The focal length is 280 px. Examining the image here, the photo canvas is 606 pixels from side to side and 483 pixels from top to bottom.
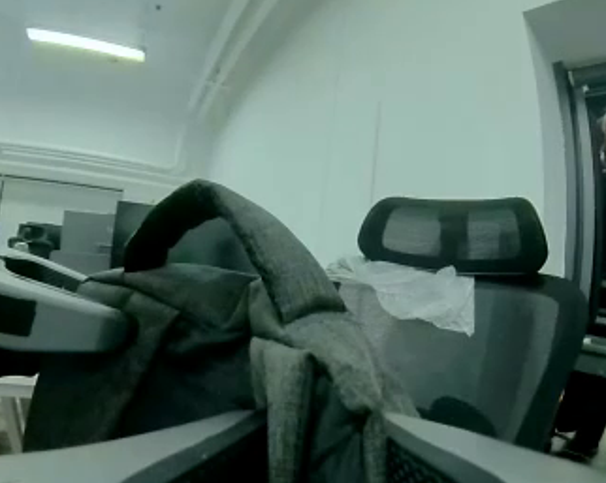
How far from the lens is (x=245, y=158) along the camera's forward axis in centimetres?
249.3

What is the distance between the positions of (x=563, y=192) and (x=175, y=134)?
4.179 meters

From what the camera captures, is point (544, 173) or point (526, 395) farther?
point (544, 173)

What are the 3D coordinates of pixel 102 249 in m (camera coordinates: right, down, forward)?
(-0.963, 0.017, 1.232)

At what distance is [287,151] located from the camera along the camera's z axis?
70.38 inches

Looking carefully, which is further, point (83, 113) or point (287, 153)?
point (83, 113)

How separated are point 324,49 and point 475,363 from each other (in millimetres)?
1782

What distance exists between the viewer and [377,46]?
3.704ft

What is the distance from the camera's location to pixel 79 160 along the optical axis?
333.0 cm

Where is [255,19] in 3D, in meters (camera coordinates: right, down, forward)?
(-0.402, -1.809, 2.044)

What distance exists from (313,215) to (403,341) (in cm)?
95.5

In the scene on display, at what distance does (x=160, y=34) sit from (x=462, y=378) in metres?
3.880

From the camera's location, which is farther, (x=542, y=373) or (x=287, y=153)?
(x=287, y=153)

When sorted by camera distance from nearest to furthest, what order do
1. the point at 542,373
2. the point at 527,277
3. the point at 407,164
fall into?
the point at 542,373 < the point at 527,277 < the point at 407,164

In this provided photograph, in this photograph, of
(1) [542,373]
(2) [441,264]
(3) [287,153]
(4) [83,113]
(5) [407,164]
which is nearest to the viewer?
(1) [542,373]

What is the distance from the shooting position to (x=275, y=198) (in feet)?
6.039

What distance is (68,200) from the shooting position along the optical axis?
3476 millimetres

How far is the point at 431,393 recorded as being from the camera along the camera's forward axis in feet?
1.505

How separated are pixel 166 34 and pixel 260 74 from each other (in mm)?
1287

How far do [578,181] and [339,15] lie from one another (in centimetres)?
152.5

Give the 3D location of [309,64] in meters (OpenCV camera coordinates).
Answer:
(0.032, -1.131, 1.700)

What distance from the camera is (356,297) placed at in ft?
1.988

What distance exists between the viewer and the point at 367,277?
0.591m
